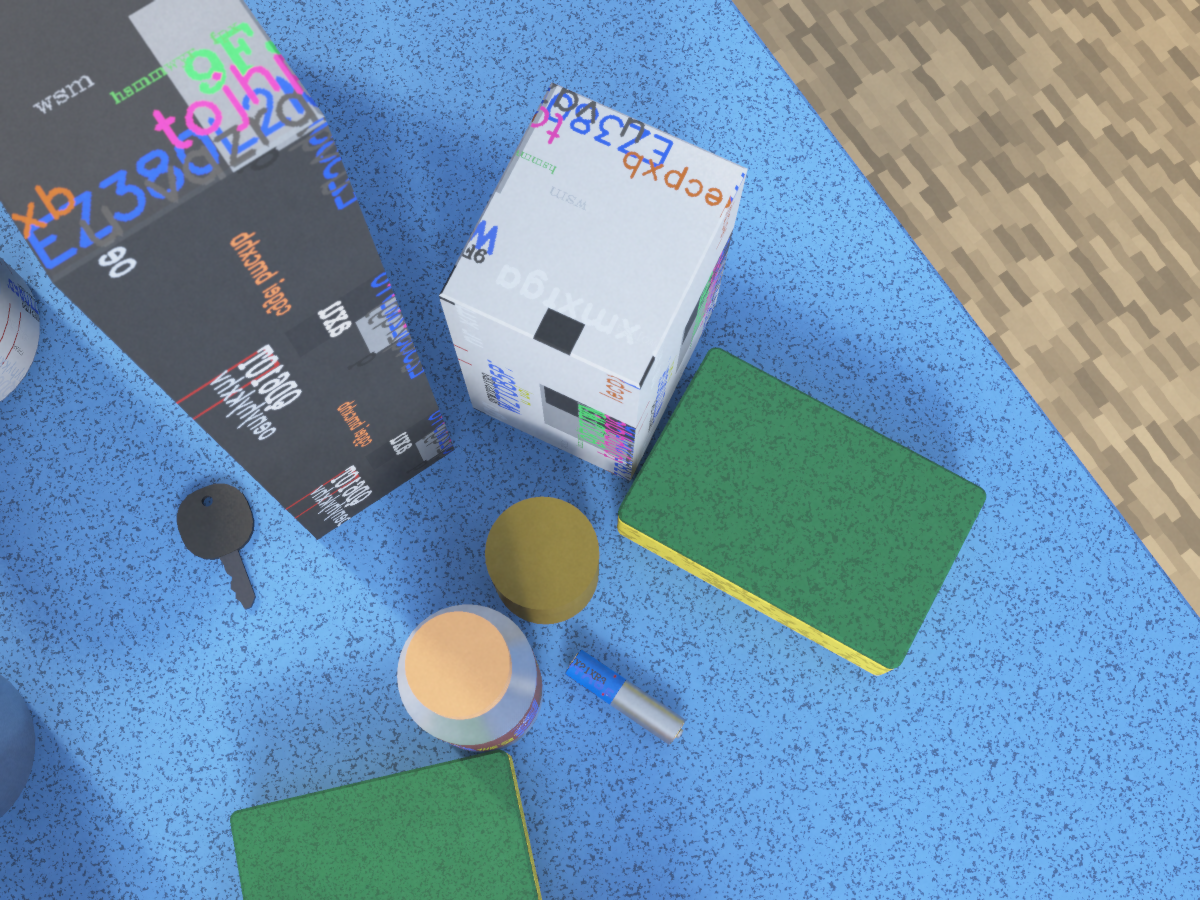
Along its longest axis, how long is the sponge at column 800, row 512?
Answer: 10.8 cm
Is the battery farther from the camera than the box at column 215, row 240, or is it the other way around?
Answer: The battery
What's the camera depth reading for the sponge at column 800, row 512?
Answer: 52.0 cm
